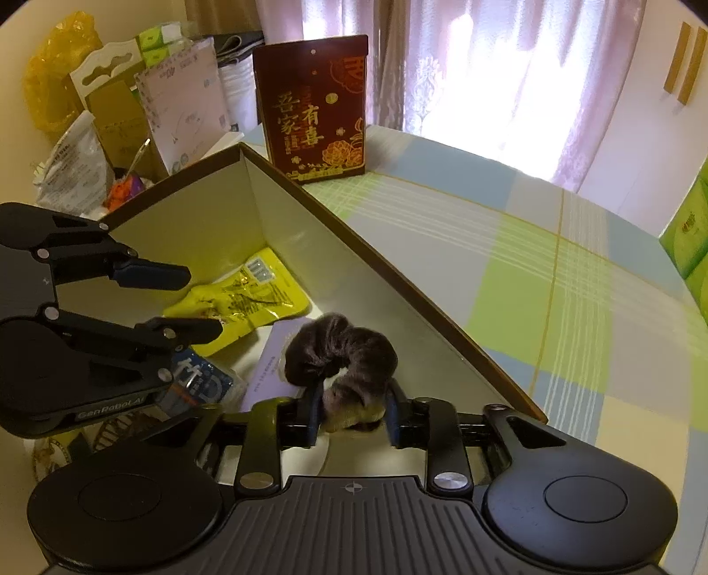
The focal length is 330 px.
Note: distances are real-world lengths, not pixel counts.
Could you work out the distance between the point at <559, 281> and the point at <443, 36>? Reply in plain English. The estimated distance from the point at <443, 36> to the point at <559, 281> is 42.8 inches.
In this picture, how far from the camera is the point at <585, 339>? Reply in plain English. The camera depth at the point at <585, 339> is 9.8 inches.
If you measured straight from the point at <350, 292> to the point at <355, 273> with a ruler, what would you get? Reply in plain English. distance from the point at <350, 292> to the point at <355, 273> is roughly 0.9 inches
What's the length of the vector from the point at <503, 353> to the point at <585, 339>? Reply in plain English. From the point at <503, 353> to the point at <585, 339> it is 3.7 inches.
